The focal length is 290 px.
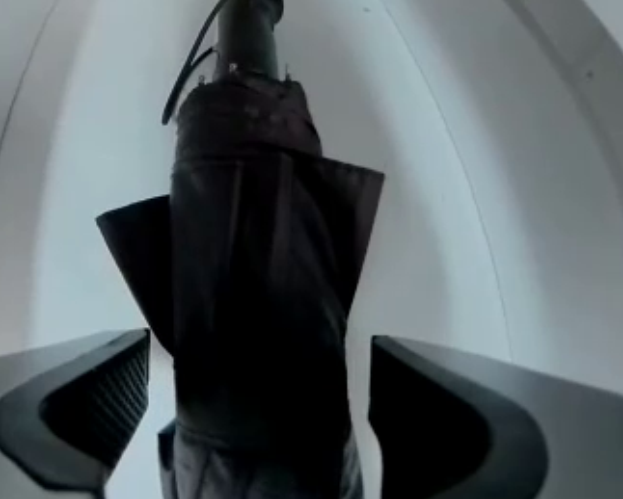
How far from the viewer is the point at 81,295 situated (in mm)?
115

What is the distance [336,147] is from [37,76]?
0.695ft

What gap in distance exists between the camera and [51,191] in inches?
4.61

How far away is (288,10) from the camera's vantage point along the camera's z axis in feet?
0.57

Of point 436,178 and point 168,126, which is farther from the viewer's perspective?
point 436,178

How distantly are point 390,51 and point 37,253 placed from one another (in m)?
0.26

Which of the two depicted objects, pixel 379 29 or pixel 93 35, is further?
pixel 379 29

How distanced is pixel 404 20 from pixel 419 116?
88 millimetres

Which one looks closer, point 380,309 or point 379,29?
point 380,309

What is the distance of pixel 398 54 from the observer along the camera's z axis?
184mm

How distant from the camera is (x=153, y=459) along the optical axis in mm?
110

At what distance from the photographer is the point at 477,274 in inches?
6.42

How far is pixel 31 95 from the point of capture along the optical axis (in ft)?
0.39

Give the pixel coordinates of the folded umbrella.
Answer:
(249, 230)

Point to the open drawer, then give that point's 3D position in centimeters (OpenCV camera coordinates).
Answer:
[60,157], at (-14.0, -4.8, 12.1)

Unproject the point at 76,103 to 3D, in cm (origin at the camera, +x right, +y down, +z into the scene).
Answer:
(-14.2, -8.6, 12.7)

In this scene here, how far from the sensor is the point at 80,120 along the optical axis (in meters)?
0.13

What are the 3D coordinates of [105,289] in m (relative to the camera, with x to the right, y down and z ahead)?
(-0.096, 0.023, 0.118)

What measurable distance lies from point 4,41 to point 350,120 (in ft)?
0.79
